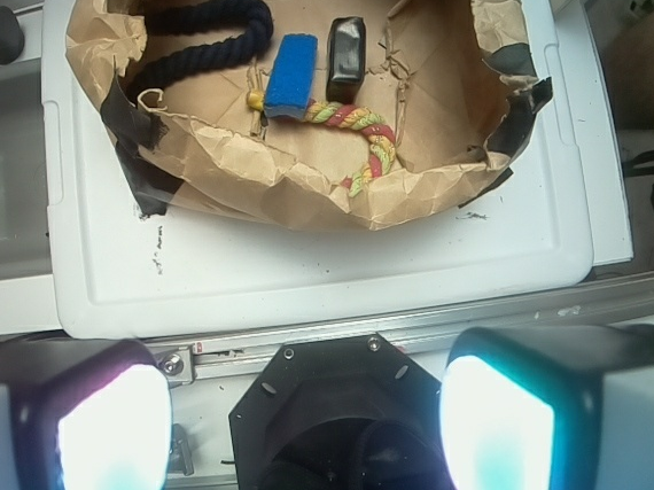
> Before I do anything, I need to know how wide the blue sponge is. (Unit: meters) Round it.
roughly 0.03 m
> Now find how far the black block at (345, 59) is from the blue sponge at (289, 71). (Unit: meters) Round it.
roughly 0.04 m
